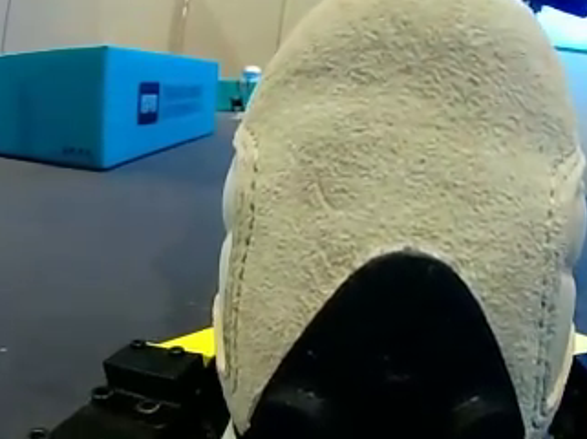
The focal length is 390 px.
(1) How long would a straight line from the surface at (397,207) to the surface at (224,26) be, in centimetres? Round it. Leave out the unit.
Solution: 280
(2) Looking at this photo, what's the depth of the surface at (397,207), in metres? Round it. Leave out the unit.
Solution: 0.06
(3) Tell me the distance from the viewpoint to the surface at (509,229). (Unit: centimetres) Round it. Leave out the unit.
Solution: 6
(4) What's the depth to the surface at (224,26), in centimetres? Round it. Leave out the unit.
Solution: 247
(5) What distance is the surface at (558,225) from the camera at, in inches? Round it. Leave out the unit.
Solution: 2
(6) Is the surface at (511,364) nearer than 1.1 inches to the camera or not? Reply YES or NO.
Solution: NO
